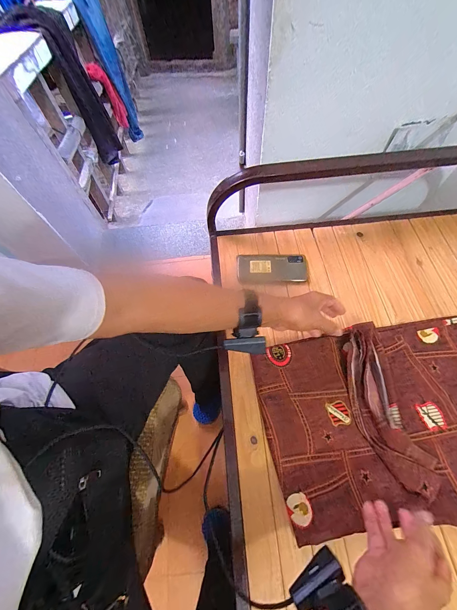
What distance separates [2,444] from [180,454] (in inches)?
22.25

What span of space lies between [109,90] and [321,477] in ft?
5.33

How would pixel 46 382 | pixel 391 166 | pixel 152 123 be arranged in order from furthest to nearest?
pixel 152 123 > pixel 391 166 > pixel 46 382

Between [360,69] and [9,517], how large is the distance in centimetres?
100.8

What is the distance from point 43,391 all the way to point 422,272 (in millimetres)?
805

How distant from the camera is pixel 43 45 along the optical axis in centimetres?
78.0

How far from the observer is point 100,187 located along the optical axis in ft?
3.96

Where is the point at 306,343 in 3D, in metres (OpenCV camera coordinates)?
(0.155, 0.077, 0.487)

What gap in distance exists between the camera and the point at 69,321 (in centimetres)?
24.9

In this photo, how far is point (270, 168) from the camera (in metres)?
0.54

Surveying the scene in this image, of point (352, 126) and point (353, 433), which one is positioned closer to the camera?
point (353, 433)

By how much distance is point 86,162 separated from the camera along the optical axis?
42.12 inches

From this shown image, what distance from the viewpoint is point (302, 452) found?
1.347 feet

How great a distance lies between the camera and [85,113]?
1093mm

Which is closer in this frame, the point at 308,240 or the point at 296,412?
the point at 296,412

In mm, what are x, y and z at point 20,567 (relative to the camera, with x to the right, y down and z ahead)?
(-199, 251, 237)

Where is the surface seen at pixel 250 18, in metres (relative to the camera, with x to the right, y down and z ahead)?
(0.061, -0.790, 0.682)

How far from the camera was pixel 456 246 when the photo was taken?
60.2 centimetres

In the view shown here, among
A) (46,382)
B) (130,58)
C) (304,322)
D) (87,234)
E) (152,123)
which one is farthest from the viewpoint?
(152,123)

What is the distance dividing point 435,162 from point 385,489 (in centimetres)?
64.7

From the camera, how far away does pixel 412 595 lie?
245 millimetres

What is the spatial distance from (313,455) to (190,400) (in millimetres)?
477
